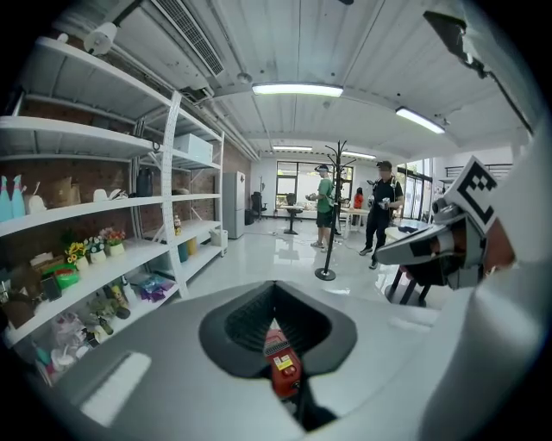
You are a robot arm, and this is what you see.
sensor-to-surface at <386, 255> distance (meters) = 0.13
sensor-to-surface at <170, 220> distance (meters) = 0.90
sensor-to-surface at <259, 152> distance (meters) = 4.79
